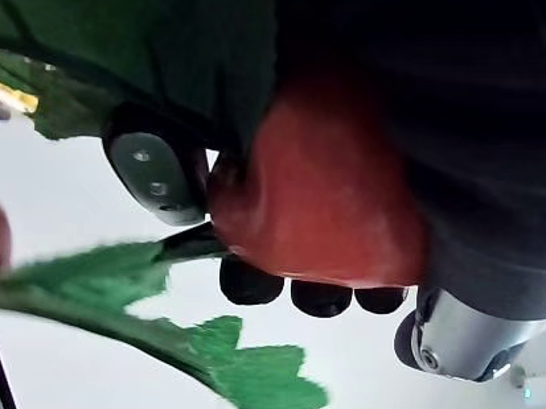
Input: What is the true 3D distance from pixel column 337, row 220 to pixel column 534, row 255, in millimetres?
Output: Between pixel column 337, row 220 and pixel column 534, row 255, the distance is 35 mm.
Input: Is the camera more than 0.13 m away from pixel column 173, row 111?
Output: no
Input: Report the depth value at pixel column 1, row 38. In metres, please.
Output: Pixel column 1, row 38 has a depth from the camera of 0.09 m.
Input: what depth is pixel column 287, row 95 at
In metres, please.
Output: The distance between the lens and pixel column 287, row 95 is 0.07 m.
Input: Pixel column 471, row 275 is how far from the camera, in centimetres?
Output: The range from the camera to pixel column 471, row 275 is 7 cm.
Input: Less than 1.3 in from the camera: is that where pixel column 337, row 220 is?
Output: no
